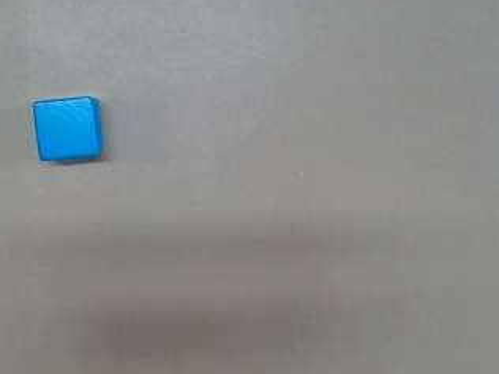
- Does the blue block at (67, 123) measure less than 2.3cm from side to side? Reply YES or NO.
- NO.
- how far away is the blue block at (67, 123) from the camera in this shot
- About 50.8cm.
